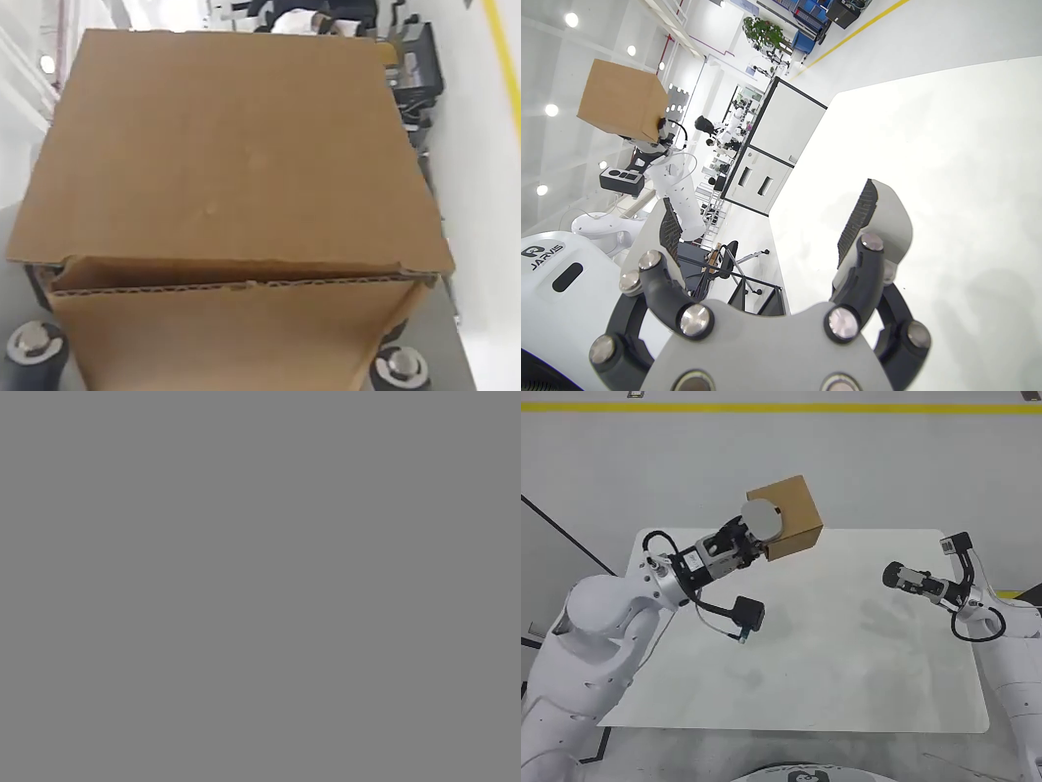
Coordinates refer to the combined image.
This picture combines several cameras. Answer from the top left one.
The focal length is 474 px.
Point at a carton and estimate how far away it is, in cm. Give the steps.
Position in the image: (236, 181)
Edge pixels: (15, 223), (441, 223)
Size in pixels = 441 - 15 = 426 px
Actual size: about 8.3 cm
Depth = focal length * actual size / size in pixels = 474 * 8.3 / 426 = 9.2 cm
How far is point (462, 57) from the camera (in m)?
2.52
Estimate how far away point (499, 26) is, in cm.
208.5
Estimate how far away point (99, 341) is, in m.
0.10
